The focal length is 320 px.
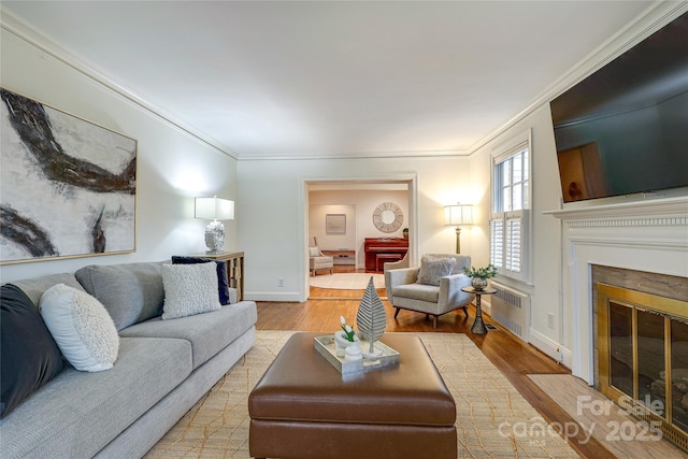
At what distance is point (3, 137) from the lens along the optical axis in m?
1.80

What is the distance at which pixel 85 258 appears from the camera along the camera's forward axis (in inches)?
93.0

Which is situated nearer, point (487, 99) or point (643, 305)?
point (643, 305)

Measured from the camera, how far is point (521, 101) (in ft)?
10.1

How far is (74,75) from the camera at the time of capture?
2303 mm

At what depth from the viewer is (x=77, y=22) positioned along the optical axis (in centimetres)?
190

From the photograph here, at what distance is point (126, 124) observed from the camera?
279 centimetres

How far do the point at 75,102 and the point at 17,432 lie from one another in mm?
2208

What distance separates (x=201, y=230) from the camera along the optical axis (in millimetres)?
4020

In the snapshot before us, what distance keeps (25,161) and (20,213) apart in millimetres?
315

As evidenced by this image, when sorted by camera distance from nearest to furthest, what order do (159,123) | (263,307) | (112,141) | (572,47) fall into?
(572,47), (112,141), (159,123), (263,307)

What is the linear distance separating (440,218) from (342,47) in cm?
335

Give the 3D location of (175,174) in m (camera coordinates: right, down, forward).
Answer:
(-1.88, -0.61, 3.53)

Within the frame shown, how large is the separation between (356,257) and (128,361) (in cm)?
830

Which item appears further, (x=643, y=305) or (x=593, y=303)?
(x=593, y=303)

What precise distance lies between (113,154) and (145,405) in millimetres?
2039

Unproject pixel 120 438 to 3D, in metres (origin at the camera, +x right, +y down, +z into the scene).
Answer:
(-1.01, 0.95, 1.43)

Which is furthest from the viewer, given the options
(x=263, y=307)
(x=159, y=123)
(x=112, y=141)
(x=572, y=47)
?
(x=263, y=307)

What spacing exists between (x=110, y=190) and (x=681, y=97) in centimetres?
371

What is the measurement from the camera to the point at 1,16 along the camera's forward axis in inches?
71.1

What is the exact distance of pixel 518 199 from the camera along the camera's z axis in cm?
354

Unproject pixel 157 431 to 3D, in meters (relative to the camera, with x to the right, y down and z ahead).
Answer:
(-0.99, 1.07, 1.67)
